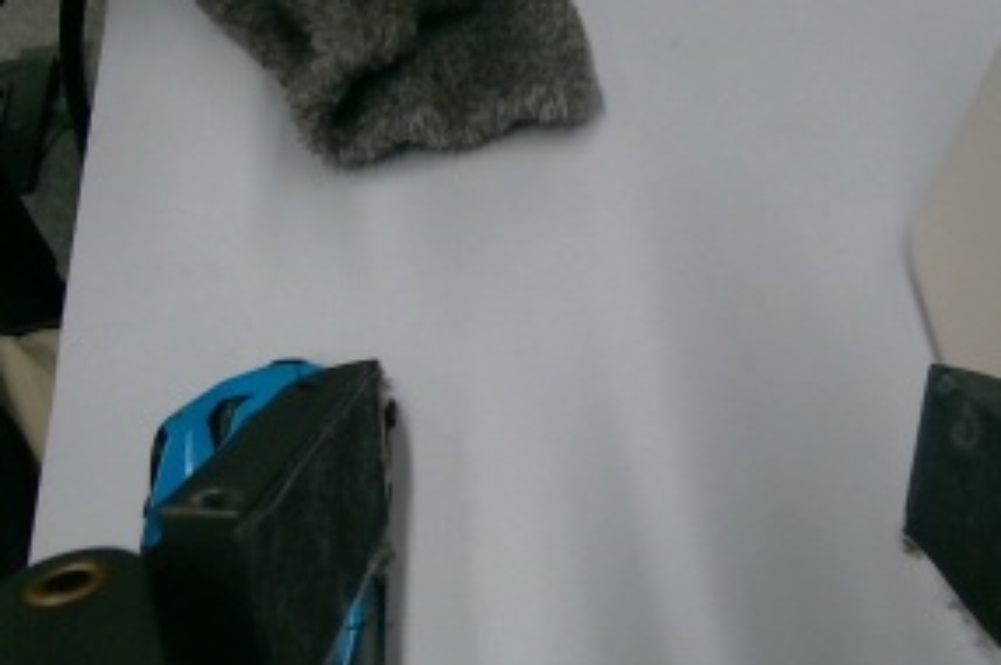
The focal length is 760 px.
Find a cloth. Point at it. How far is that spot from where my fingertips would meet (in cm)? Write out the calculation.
Where the fingertips would meet: at (632, 408), depth: about 11.2 cm
Cloth: at (411, 26), depth: about 30.0 cm
Forward = object depth - fingertip depth = 30.0 - 11.2 = 18.8 cm
Right of the fingertips: about -7.2 cm
Down from the fingertips: about -13.7 cm
Total distance = sqrt(forward^2 + right^2 + down^2) = sqrt(18.8^2 + (-7.2)^2 + (-13.7)^2) = 24.4 cm
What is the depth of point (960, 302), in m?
0.237
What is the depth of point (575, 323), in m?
0.265
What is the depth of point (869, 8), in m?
0.340
